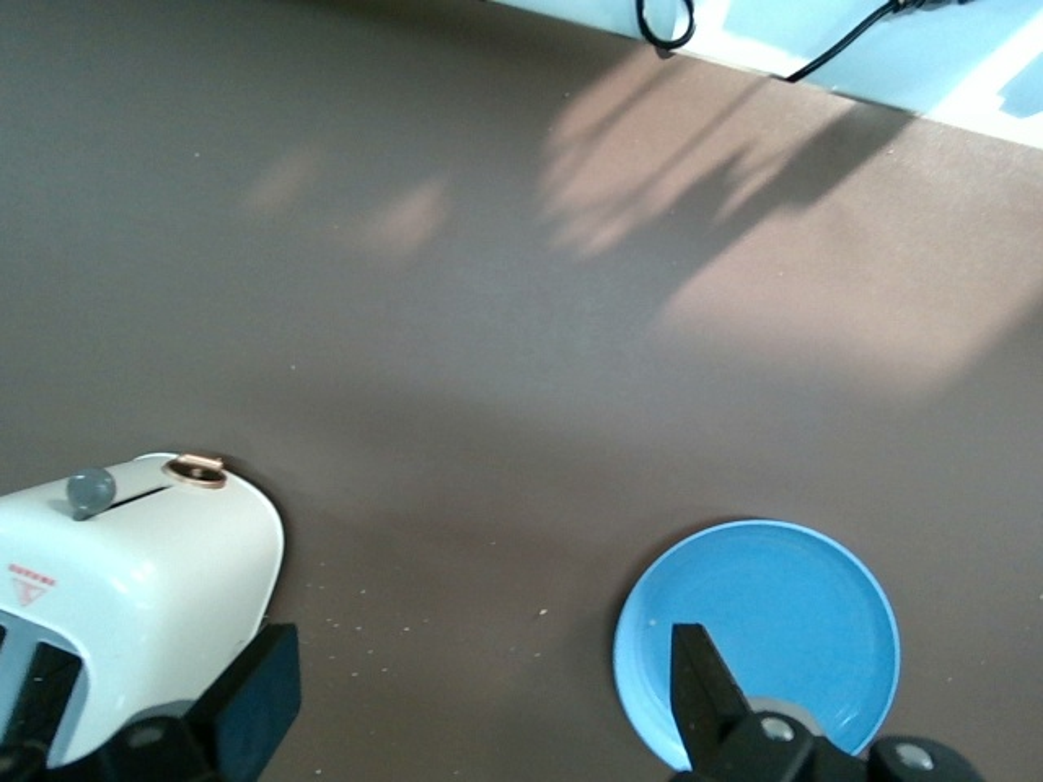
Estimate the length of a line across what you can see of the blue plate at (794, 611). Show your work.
True size ≈ 19.6 cm
Edge pixels: (614, 655), (897, 627)
Size in pixels = √((897 - 614)² + (655 - 627)²) = 284 px
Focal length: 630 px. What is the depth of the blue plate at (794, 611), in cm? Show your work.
Distance from the camera = focal length · true size / size in pixels = 630 · 19.6 / 284 = 43.5 cm
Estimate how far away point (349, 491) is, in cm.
46.7
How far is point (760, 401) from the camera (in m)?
0.456
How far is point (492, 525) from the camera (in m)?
0.466
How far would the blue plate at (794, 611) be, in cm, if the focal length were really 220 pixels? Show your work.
Distance from the camera = focal length · true size / size in pixels = 220 · 19.6 / 284 = 15.2 cm
